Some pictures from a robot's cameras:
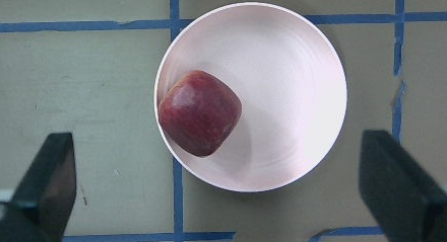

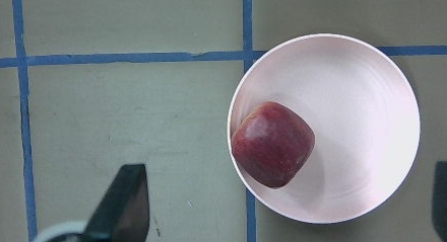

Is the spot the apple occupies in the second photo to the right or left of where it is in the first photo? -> right
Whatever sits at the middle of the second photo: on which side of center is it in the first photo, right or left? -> left
